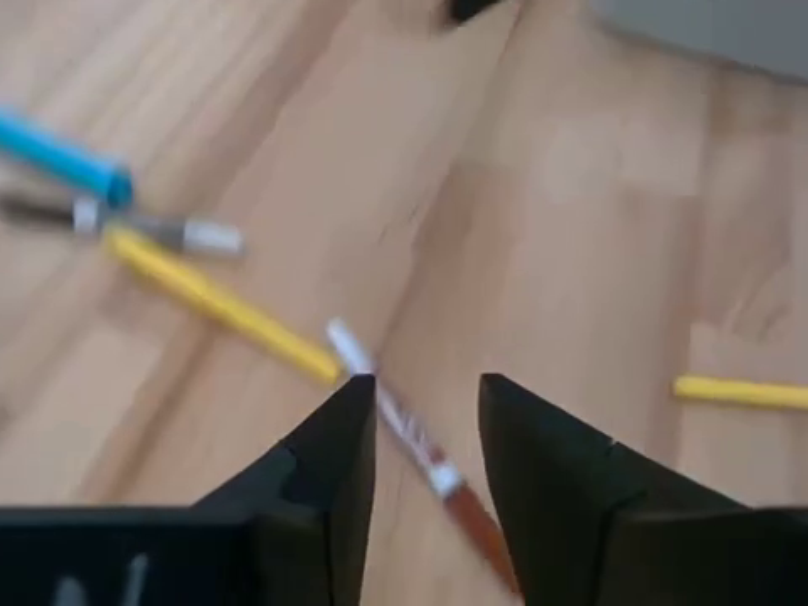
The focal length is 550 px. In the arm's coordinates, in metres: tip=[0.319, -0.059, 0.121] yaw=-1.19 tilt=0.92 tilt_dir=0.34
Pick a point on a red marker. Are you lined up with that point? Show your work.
Red marker: at (421, 460)
Spot straight below the gripper: (393, 530)
Gap right in the picture ≈ 0.012 m
Gap up in the picture ≈ 0.027 m
Picture right, in the arm's axes = (cos(yaw), sin(yaw)) = (cos(-1.19), sin(-1.19)) = (0.372, -0.928)
Picture up, in the arm's axes = (-sin(yaw), cos(yaw)) = (0.928, 0.372)
Move = gap right * picture right + gap up * picture up = 0.012 * (0.372, -0.928) + 0.027 * (0.928, 0.372) = (0.030, -0.001) m
Goal = tip + move = (0.319, -0.059) + (0.030, -0.001) = (0.349, -0.060) m
Length of the move = sqrt(0.030^2 + (-0.001)^2) = 0.030 m
Lined up (within 0.02 m)? 0.030 >= 0.02, so no
